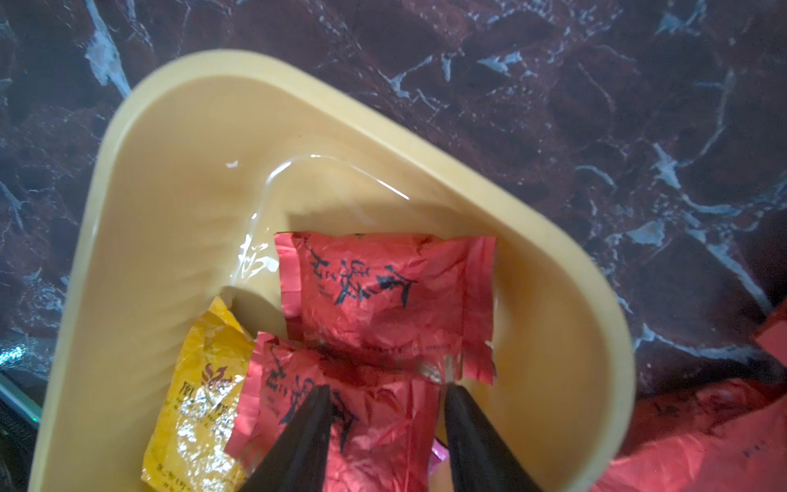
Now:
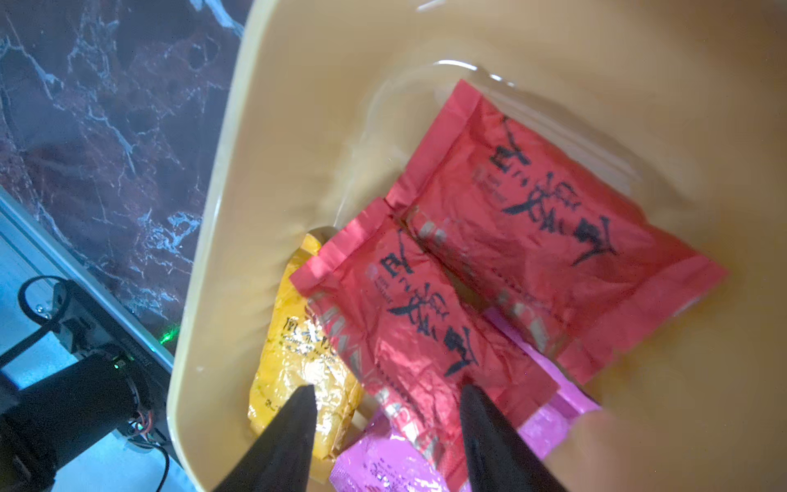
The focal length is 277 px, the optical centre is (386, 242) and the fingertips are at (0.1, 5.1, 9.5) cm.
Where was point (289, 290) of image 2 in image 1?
[190, 354]
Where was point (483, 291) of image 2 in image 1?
[356, 362]
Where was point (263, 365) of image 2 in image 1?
[159, 428]
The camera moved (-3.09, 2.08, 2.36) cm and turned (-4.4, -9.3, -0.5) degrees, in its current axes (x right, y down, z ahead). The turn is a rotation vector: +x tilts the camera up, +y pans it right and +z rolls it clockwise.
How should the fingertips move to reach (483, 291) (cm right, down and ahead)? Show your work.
Same point in image 1: (356, 362)
Lens distortion: small
Corrected for the turn = (356, 362) rotated by (4.4, 9.3, 0.5) degrees = (400, 337)
Parallax in x = 400 - 483 = -83 px
Pixels from centre = 400 - 386 = 14 px
Depth = (focal length · move right - pixels from centre · move ahead) / parallax = (277 · (-3.09) - 14 · 2.36) / (-83) = (-855.93 - 33.04) / (-83) = -888.97 / (-83) = 10.7 cm
Right of the camera = (x - centre x) · depth / focal length = (483 - 386) · 10.7 / 277 = 3.7 cm
Down from the camera = (y - centre y) · depth / focal length = (291 - 242) · 10.7 / 277 = 1.9 cm
Offset = (right, down, depth) - fingertips = (3.7, 1.9, 10.7) - (0.1, 5.1, 9.5) = (3.6, -3.2, 1.2) cm
Between the fingers? no
